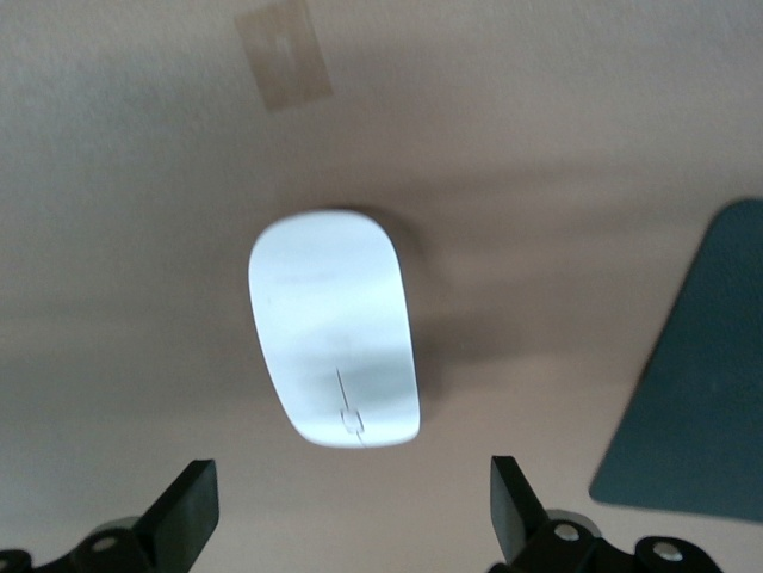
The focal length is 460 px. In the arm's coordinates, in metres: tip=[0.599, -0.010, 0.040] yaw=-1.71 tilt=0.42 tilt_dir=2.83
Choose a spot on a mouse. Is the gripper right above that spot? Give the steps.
Mouse: at (329, 309)
Where the gripper would land: (366, 400)
Error right in the image ~ -0.012 m
Error up in the image ~ 0.044 m
Image right, in the arm's axes = (cos(yaw), sin(yaw)) = (cos(-1.71), sin(-1.71)) = (-0.139, -0.990)
Image up, in the arm's axes = (-sin(yaw), cos(yaw)) = (0.990, -0.139)
Move = error right * image right + error up * image up = -0.012 * (-0.139, -0.990) + 0.044 * (0.990, -0.139) = (0.045, 0.006) m
Goal = tip + move = (0.599, -0.010) + (0.045, 0.006) = (0.644, -0.004) m
Length of the move = sqrt(0.045**2 + 0.006**2) = 0.045 m
Lined up (within 0.02 m)? 0.045 >= 0.02, so no
